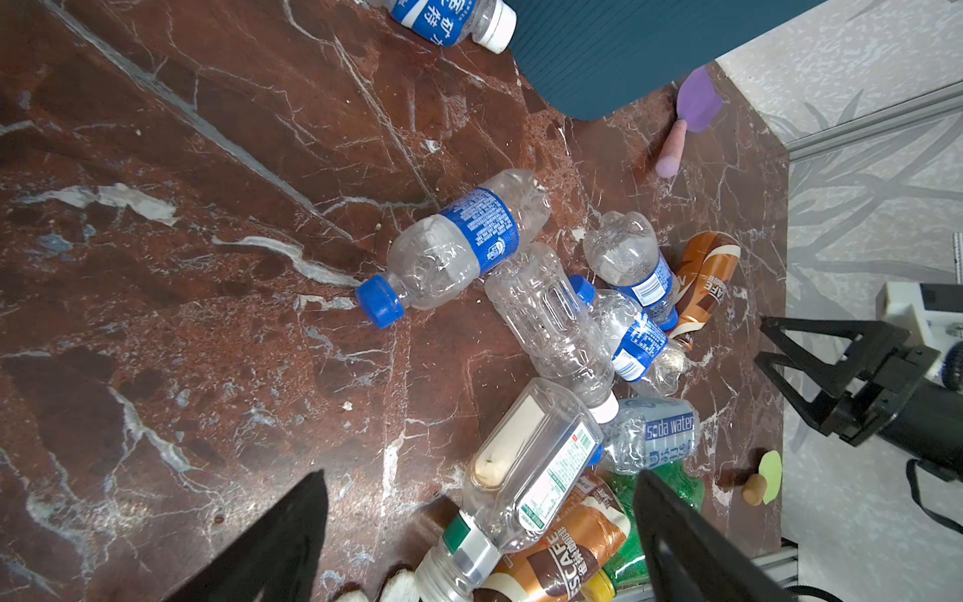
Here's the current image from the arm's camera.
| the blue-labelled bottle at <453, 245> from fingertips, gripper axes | Left 1.4 centimetres, up 1.9 centimetres and forward 14.9 centimetres. |
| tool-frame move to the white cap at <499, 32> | Right 2.0 centimetres, up 14.4 centimetres and forward 26.1 centimetres. |
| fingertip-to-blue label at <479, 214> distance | 17.3 centimetres. |
